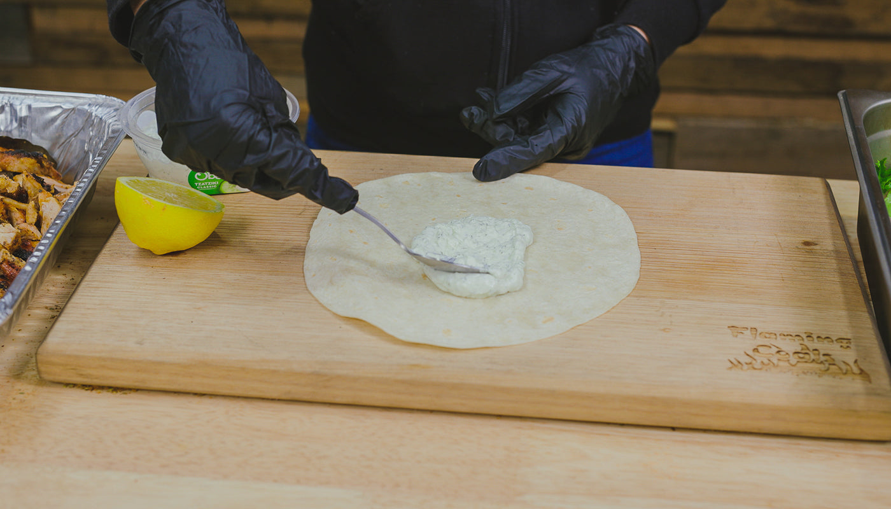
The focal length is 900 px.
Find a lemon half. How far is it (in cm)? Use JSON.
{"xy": [165, 213], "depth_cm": 64.5}
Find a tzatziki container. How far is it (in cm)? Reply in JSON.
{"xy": [158, 161], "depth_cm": 71.8}
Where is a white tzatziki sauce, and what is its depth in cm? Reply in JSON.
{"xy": [477, 252], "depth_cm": 66.1}
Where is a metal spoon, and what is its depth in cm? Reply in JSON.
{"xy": [419, 257], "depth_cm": 64.2}
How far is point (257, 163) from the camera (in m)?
0.60
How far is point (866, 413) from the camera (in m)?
0.56
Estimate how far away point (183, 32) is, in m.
0.62
